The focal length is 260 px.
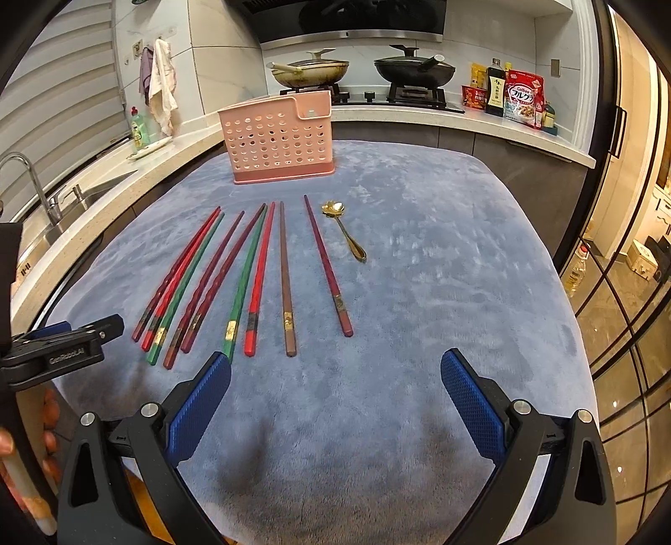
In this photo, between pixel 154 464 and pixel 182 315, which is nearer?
pixel 154 464

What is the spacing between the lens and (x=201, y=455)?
133mm

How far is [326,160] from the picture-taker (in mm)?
404

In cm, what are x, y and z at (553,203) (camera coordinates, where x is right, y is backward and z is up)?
(82.0, -69.8, 29.9)

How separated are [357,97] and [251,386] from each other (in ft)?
3.318

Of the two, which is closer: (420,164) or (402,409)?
(402,409)

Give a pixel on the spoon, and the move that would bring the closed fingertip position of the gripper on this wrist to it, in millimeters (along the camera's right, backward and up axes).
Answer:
(346, 235), offset (9, -162, 89)

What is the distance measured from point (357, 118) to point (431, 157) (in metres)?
0.342

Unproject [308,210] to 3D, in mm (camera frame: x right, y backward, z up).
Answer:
(-37, -333, 94)

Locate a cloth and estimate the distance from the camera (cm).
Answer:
(440, 294), 22.3 cm

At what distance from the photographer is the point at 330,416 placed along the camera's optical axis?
15.7 centimetres

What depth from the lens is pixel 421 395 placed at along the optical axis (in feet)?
0.533

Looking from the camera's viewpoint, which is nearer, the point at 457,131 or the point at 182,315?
the point at 182,315

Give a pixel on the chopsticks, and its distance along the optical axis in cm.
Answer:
(243, 283), 24.3 cm

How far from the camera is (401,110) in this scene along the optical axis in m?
0.636

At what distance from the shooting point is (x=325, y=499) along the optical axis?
116 millimetres

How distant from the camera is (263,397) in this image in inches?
6.60

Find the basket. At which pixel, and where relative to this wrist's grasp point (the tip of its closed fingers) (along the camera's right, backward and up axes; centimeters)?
(279,138), offset (-9.4, -23.7, 26.6)

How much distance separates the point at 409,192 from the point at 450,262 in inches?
6.20

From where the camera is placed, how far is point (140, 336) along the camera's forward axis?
20.5 cm

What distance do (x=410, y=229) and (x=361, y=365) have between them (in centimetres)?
17.9
